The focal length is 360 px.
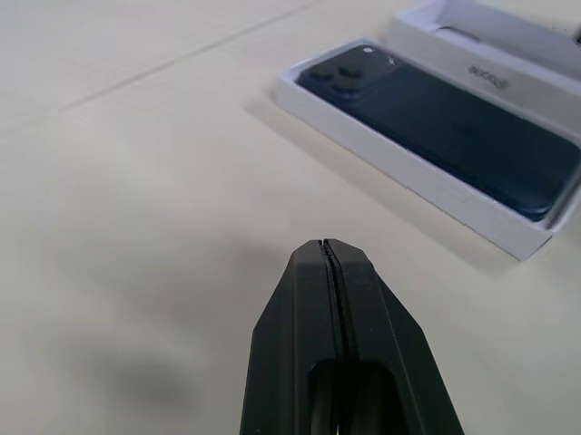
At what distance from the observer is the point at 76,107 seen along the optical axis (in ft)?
0.661

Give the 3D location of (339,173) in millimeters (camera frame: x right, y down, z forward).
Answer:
(26, -24, 188)

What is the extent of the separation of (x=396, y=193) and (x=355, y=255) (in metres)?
0.112

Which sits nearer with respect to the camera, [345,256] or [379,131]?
[345,256]

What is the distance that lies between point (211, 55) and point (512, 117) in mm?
194

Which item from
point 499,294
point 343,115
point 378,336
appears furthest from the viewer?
point 343,115

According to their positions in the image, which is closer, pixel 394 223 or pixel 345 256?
pixel 345 256

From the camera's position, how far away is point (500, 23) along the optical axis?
0.951 ft

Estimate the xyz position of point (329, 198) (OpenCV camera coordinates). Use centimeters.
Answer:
(1.9, -1.1, 17.6)

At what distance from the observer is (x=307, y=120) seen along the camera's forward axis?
209mm

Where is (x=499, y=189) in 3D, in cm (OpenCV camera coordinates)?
(9.7, -1.4, 16.6)

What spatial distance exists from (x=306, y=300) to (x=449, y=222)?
0.132 metres

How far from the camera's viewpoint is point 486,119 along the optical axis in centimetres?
20.2

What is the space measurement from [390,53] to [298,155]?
111 millimetres

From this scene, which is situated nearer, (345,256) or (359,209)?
(345,256)

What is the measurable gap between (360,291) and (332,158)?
13.5 centimetres

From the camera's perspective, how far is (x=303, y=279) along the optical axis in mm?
71

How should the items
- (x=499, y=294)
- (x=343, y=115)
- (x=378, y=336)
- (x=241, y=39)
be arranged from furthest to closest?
(x=241, y=39) → (x=343, y=115) → (x=499, y=294) → (x=378, y=336)

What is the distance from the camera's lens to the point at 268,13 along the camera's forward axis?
0.290 m

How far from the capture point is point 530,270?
0.529ft

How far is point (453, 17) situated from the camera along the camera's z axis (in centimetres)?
30.4

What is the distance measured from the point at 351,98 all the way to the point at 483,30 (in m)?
0.179

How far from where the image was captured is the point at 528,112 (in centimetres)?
23.2
